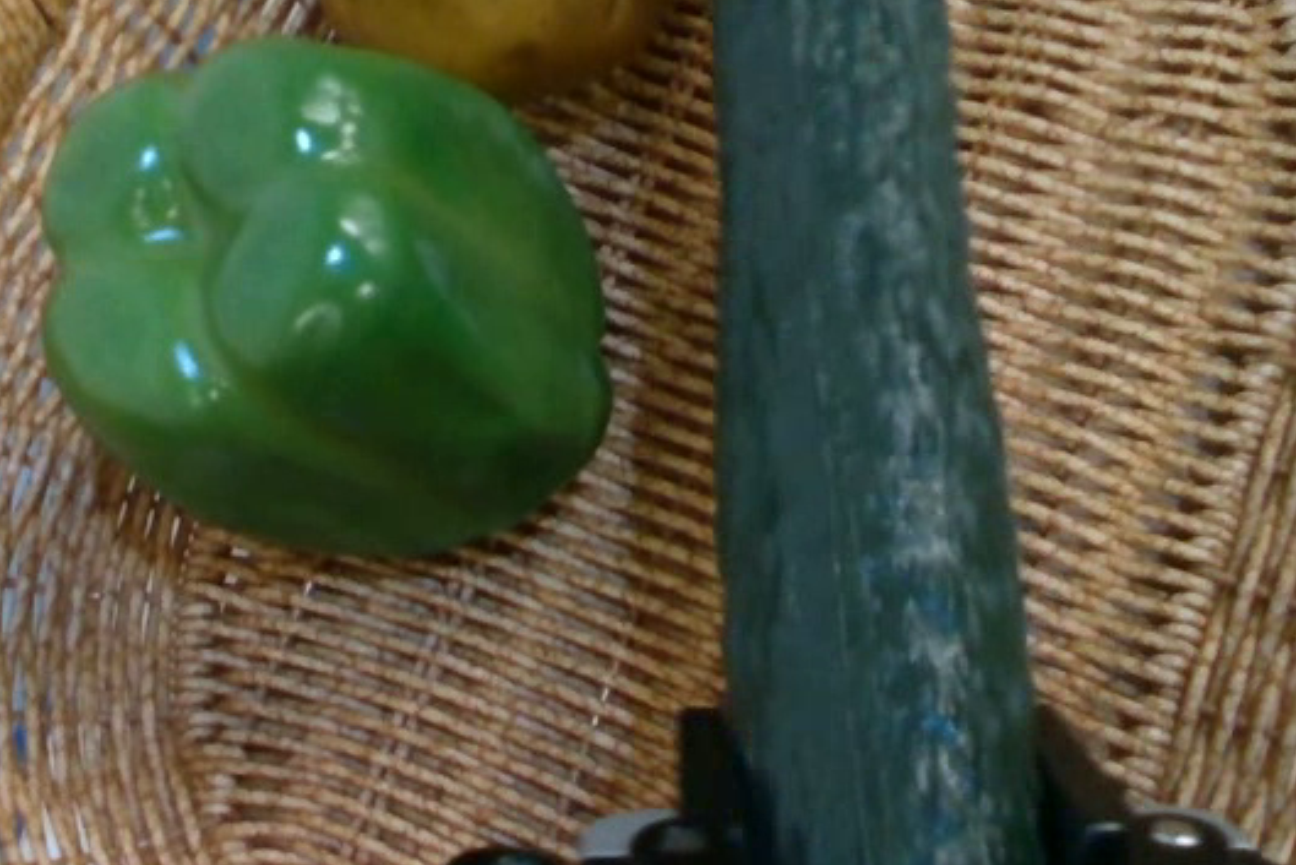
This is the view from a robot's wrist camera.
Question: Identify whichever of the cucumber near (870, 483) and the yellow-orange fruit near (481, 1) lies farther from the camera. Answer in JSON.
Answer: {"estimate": "yellow-orange fruit"}

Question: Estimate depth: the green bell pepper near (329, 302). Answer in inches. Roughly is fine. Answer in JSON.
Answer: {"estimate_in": 8}

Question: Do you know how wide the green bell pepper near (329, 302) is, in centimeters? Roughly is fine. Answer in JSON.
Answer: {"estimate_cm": 9}

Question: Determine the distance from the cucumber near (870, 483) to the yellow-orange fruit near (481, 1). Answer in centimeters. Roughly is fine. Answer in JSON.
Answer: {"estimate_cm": 13}

